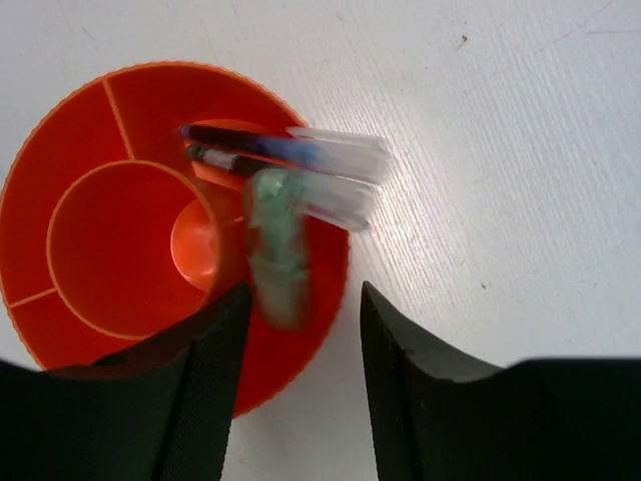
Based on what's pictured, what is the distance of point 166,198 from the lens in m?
0.177

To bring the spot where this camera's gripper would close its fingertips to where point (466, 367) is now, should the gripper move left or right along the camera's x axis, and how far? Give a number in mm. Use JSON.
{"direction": "right", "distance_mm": 34}

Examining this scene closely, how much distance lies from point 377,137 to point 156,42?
0.507ft

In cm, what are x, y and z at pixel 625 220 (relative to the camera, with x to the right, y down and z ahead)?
(18.3, -1.5, 23.3)

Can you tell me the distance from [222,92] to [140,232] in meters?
0.071

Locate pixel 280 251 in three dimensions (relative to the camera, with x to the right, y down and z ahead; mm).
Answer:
(-13, 1, 128)

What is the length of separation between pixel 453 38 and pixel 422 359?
226 mm

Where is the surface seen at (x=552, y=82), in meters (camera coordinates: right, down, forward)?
(0.140, -0.099, 0.234)

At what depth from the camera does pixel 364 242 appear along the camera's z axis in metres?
0.245

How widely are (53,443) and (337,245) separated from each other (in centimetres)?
11.4

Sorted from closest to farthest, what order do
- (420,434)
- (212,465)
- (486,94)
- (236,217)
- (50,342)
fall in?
(420,434) → (212,465) → (236,217) → (50,342) → (486,94)

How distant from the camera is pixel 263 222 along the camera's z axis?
0.413 ft

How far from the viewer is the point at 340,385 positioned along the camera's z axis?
0.249 metres

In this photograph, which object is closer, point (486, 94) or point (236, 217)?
point (236, 217)

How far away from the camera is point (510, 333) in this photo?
0.789ft

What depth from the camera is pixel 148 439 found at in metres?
0.063

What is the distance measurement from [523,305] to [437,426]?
0.703ft

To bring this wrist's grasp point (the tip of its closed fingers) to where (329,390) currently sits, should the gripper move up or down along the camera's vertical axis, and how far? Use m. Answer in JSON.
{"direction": "down", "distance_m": 0.075}

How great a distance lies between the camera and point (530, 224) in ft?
0.780

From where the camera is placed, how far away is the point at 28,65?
0.257m

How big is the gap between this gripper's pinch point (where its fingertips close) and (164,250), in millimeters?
84

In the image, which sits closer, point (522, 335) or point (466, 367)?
point (466, 367)

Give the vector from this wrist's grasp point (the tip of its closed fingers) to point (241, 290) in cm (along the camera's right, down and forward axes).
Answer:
(-2.1, -0.1, -1.1)

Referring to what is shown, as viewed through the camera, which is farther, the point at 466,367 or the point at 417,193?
the point at 417,193

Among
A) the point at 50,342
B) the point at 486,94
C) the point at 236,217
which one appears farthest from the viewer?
the point at 486,94

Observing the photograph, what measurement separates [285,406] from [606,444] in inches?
9.58

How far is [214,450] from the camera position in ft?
0.335
